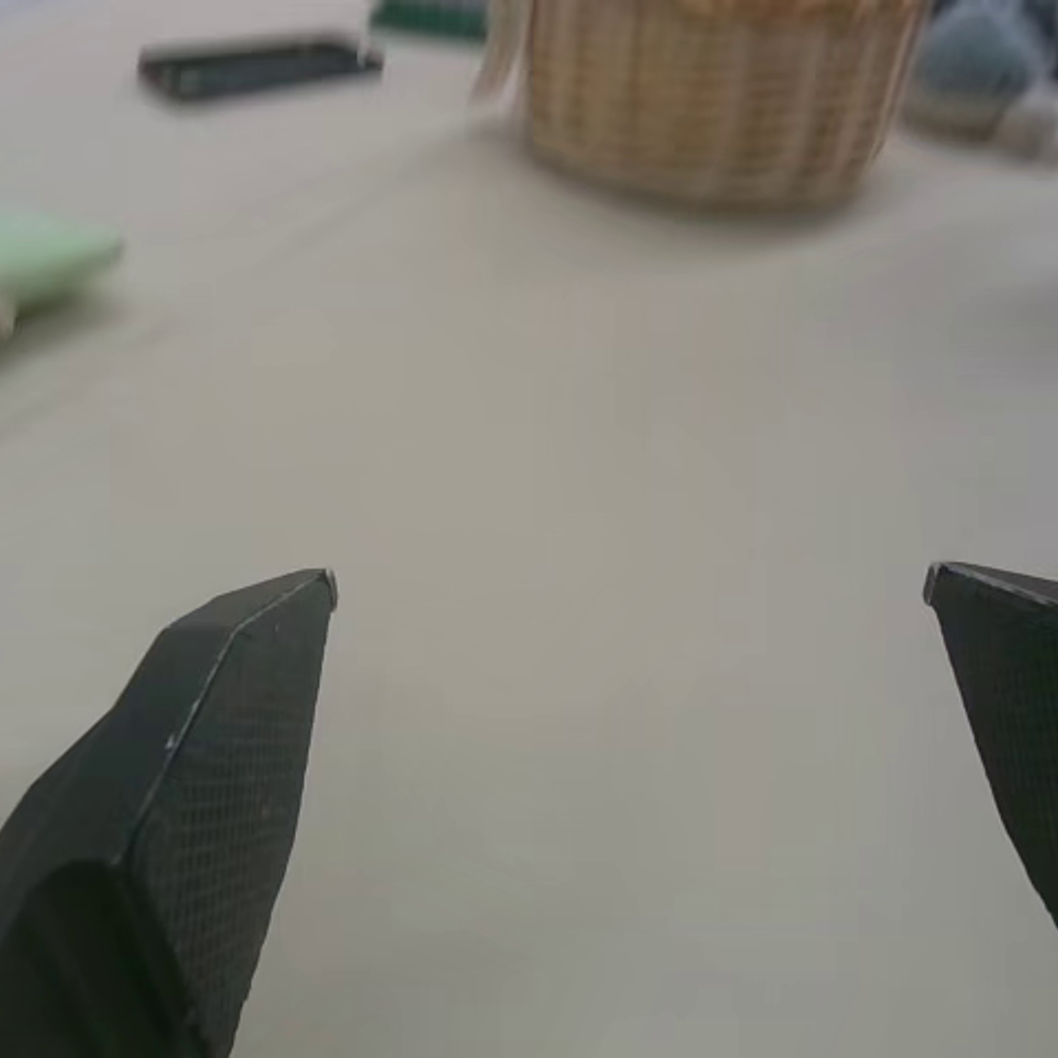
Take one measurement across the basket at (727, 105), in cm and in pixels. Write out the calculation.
Actual size ~ 18.9 cm
Edges: (521, 105), (898, 105)
Size in pixels = 898 - 521 = 377 px
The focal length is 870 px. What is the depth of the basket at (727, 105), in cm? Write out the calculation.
Depth = focal length * actual size / size in pixels = 870 * 18.9 / 377 = 43.6 cm
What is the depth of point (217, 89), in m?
0.518
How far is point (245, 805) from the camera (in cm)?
7.2
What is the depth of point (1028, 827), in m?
0.082
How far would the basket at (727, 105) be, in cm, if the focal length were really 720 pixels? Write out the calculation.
Depth = focal length * actual size / size in pixels = 720 * 18.9 / 377 = 36.1 cm
